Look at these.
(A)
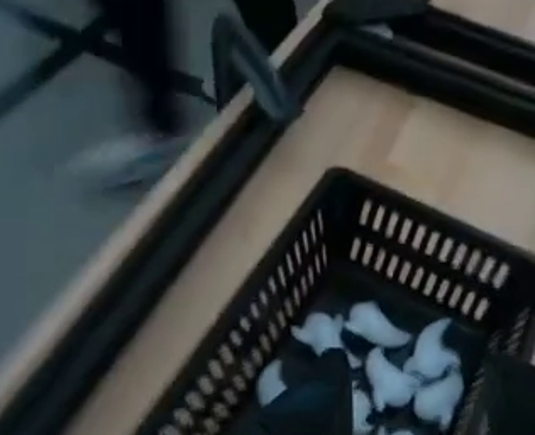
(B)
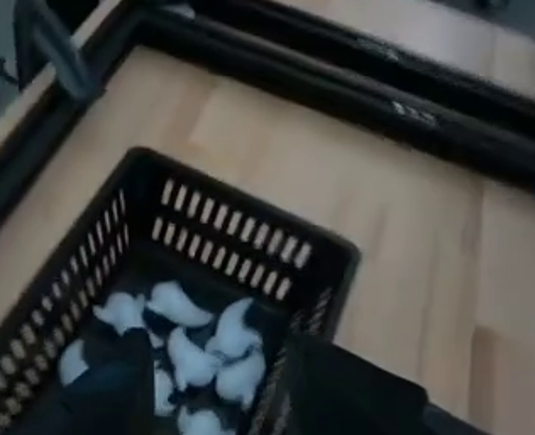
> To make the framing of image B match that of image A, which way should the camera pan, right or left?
Left
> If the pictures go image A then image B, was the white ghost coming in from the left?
No
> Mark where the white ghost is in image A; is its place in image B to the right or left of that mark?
Left
